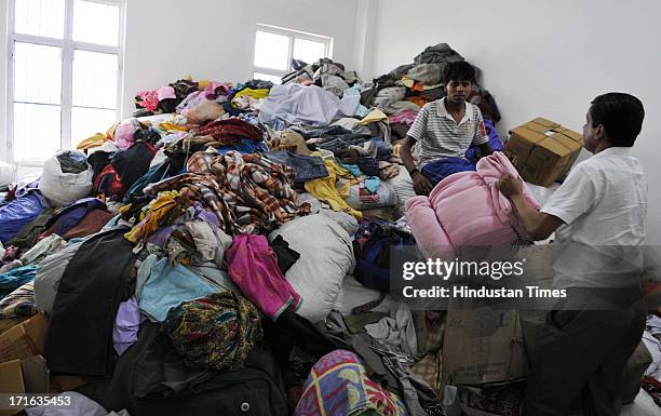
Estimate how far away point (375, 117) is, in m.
3.852
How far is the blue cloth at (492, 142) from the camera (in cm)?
309.3
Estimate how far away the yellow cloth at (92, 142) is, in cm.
400.8
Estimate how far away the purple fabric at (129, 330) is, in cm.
149.8
